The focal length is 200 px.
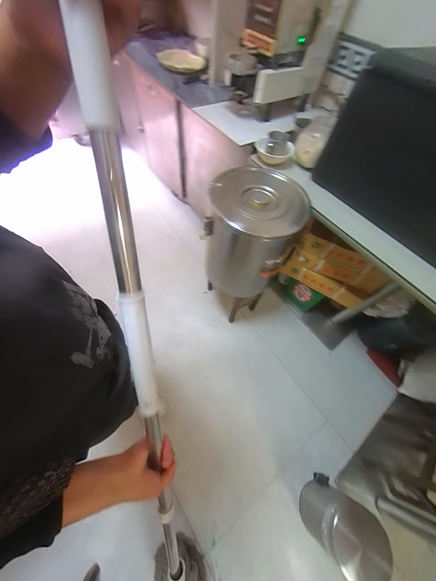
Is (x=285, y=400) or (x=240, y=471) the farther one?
(x=285, y=400)

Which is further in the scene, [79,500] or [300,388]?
[300,388]

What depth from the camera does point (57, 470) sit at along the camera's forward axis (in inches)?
7.39

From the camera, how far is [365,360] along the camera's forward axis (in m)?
1.277

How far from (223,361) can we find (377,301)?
938 millimetres

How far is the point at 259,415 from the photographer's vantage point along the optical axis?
1.090 metres

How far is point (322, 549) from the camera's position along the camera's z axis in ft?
2.830

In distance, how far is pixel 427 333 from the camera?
99.6 centimetres

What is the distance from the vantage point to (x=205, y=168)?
124.1 cm

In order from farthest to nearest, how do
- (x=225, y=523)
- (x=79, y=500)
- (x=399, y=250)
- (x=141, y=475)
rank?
(x=225, y=523), (x=399, y=250), (x=141, y=475), (x=79, y=500)

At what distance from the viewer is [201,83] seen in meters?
1.150

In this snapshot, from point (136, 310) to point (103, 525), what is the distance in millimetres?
1234

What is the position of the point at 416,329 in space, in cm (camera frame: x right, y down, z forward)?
(101.1, 20.1, 103.2)

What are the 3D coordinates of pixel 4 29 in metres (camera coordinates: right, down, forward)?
(-0.178, -0.218, 0.169)

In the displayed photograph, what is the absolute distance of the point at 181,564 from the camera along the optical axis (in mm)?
533

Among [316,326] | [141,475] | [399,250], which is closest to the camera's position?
[141,475]

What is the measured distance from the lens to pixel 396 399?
1.143 meters

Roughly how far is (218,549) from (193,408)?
1.726 feet

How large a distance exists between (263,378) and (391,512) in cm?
73.2

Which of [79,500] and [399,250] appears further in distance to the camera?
[399,250]

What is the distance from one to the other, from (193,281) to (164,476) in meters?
1.153

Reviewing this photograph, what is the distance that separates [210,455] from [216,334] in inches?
23.92

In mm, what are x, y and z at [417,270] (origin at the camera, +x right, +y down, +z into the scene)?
(726, -72, 736)
